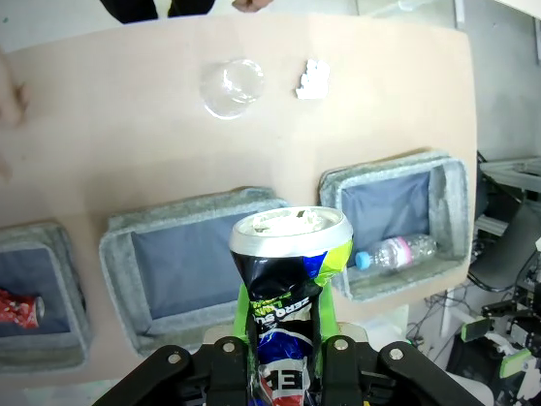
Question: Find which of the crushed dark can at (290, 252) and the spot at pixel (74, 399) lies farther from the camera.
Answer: spot at pixel (74, 399)

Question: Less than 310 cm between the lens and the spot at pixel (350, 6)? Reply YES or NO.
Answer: YES

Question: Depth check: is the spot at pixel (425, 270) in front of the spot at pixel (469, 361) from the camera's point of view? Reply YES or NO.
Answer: YES

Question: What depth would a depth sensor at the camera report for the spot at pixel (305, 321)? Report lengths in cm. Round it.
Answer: 12

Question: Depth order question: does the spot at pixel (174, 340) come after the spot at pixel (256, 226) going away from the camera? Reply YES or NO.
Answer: YES

